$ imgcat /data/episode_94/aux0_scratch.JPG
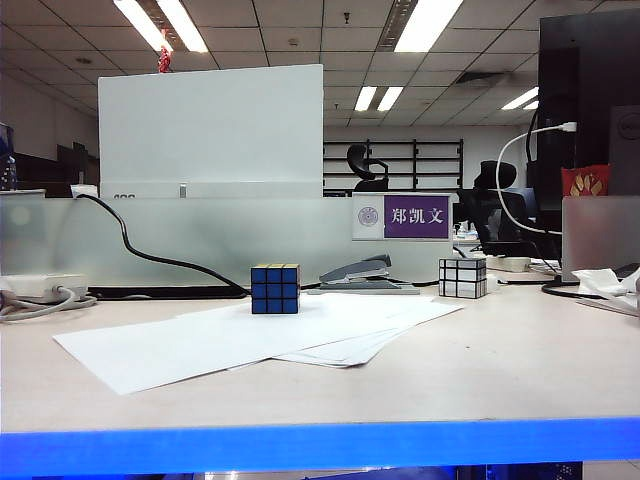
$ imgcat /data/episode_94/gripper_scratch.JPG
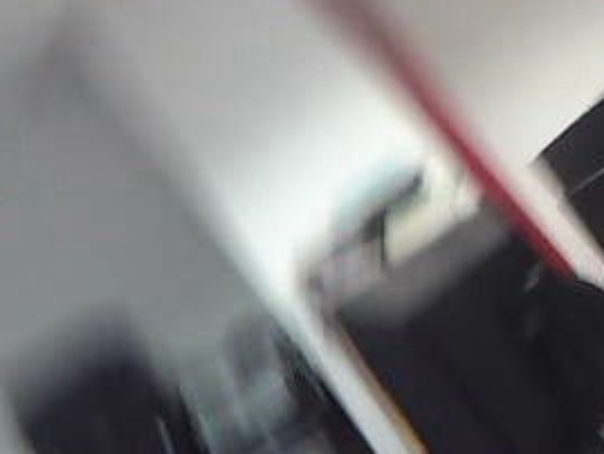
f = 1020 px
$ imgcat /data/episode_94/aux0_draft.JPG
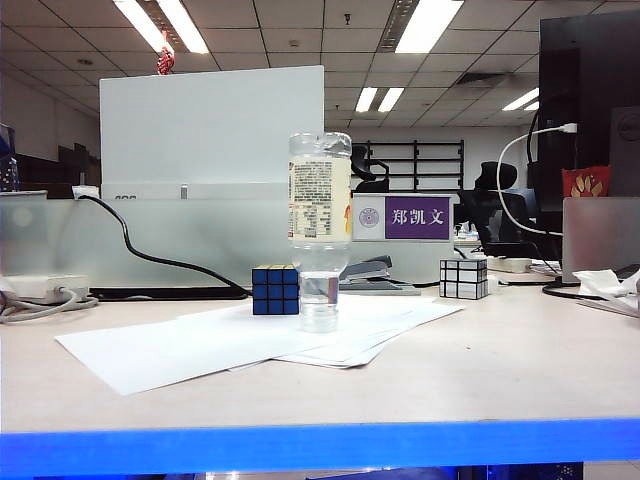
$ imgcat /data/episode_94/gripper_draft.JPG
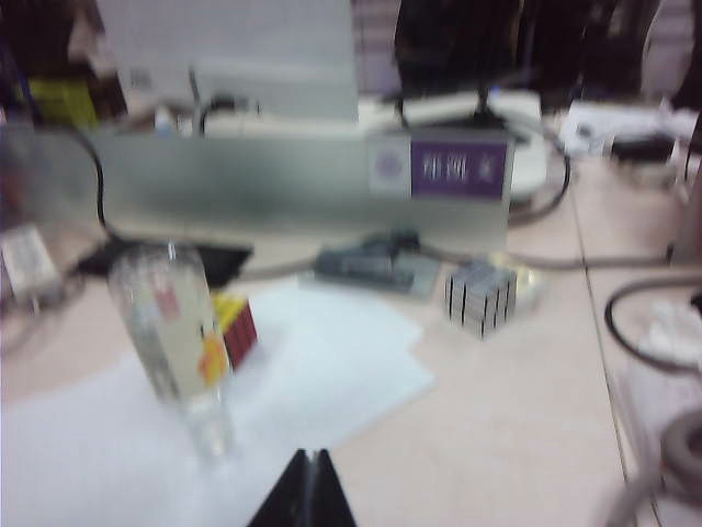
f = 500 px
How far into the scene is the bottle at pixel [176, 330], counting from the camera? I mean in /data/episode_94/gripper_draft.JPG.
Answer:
36 centimetres
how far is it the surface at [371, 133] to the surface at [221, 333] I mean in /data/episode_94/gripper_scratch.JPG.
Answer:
73 centimetres
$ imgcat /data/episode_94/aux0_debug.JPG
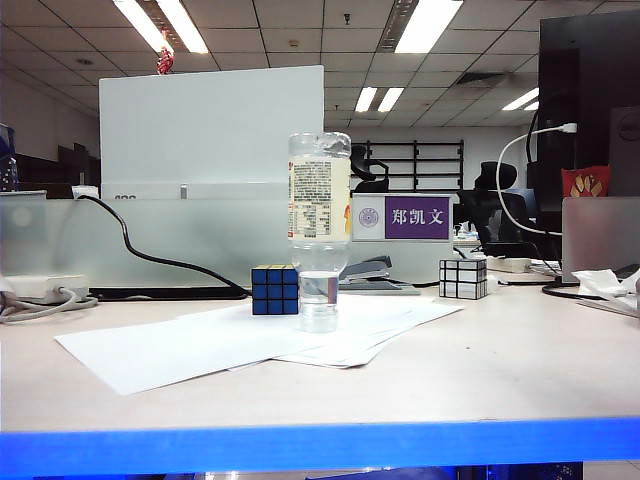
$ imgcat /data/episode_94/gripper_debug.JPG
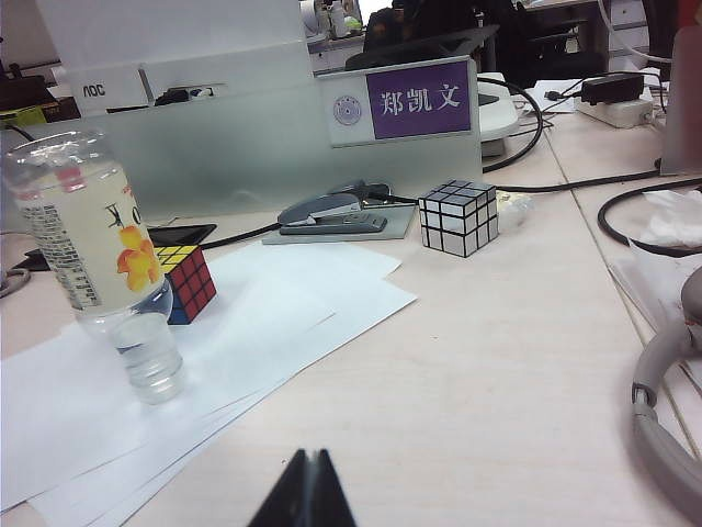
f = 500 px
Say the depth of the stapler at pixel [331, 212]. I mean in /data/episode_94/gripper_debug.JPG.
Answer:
60 centimetres
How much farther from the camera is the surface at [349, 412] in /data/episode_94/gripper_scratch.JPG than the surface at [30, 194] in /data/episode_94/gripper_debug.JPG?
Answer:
255 centimetres
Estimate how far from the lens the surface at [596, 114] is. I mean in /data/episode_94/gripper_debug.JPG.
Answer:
82 centimetres
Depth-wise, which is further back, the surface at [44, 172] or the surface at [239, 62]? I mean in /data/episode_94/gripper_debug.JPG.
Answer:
the surface at [239, 62]
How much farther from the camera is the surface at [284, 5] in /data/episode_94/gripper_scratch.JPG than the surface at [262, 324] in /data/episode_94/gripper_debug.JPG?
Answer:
254 centimetres
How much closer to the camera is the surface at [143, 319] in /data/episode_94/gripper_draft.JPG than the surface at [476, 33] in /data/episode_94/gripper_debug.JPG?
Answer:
48 centimetres
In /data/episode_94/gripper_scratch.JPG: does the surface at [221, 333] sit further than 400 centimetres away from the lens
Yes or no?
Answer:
no
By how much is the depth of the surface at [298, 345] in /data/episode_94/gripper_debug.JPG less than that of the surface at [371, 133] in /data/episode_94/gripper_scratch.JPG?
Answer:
254 centimetres
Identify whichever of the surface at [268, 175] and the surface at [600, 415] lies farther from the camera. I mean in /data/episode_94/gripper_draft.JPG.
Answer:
the surface at [268, 175]
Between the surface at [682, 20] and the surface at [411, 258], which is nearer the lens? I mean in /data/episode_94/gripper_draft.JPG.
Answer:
the surface at [411, 258]
